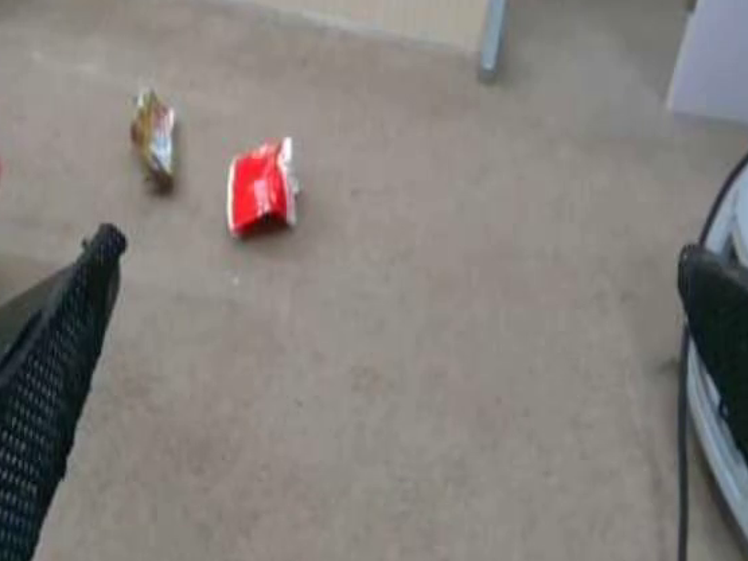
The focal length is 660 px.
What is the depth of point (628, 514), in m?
0.61
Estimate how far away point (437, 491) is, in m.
0.61
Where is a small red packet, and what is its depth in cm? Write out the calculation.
Location: (264, 184)
Edges: (227, 191), (297, 182)
Size in the image = √((297 - 227)² + (191 - 182)²) = 71 px
True size ≈ 9.6 cm
Distance = focal length · true size / size in the image = 660 · 9.6 / 71 = 89.2 cm
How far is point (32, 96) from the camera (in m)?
1.07
